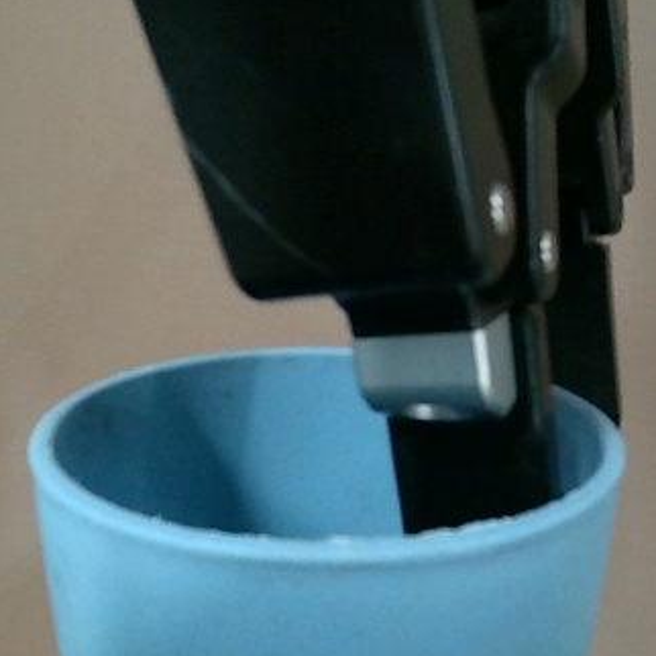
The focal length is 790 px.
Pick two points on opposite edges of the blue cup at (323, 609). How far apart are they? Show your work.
Actual size ≈ 6.6 cm
Edges: (53, 609), (597, 609)
Apparent size = 597 - 53 = 544 px
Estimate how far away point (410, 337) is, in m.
0.096
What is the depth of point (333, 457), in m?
0.142
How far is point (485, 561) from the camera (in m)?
0.081
